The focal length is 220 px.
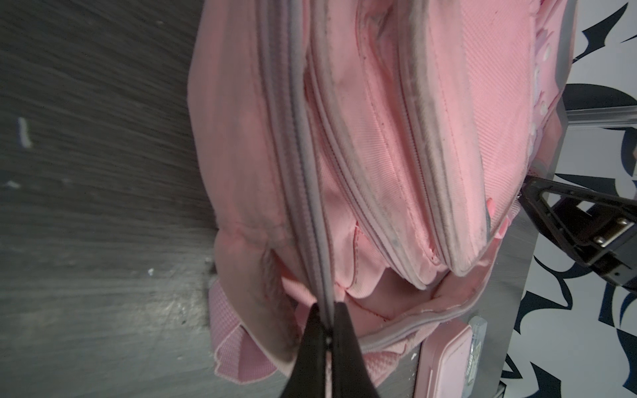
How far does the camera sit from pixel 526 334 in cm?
62.2

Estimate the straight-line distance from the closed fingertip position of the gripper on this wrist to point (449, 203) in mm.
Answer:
85

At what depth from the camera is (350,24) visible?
0.267ft

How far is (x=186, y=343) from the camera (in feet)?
0.399

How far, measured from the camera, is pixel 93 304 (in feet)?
0.321

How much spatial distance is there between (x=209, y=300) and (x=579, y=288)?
2.792 feet

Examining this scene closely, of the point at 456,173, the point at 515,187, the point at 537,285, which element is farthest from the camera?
the point at 537,285

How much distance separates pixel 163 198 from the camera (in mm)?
108

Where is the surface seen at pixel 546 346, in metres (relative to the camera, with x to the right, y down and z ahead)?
(0.580, 0.385, 0.588)

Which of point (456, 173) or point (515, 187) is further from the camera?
point (515, 187)

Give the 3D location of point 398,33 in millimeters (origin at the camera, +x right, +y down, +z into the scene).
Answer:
(27, -55, 84)

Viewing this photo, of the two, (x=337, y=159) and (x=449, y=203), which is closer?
(x=337, y=159)

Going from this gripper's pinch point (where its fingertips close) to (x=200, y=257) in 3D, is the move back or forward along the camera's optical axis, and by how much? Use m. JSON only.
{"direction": "forward", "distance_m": 0.026}

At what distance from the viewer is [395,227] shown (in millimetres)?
118

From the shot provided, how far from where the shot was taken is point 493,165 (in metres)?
0.185

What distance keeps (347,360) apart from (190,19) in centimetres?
14.4

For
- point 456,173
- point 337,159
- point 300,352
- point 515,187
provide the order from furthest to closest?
point 515,187 → point 456,173 → point 337,159 → point 300,352

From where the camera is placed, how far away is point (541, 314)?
0.607m

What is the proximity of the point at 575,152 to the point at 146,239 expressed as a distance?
938mm

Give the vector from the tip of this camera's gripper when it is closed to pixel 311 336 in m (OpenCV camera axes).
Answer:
(-0.004, -0.006, -0.021)

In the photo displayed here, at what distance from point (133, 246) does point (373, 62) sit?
0.131 meters

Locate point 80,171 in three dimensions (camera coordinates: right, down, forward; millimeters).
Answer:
(-100, -7, 91)

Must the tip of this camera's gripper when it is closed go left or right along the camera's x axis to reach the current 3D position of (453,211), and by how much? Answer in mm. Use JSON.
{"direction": "right", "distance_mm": 72}

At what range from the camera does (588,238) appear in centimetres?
20.9

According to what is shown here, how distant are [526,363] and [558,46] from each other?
760 millimetres

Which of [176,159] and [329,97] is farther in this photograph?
[176,159]

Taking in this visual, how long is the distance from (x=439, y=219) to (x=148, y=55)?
159 millimetres
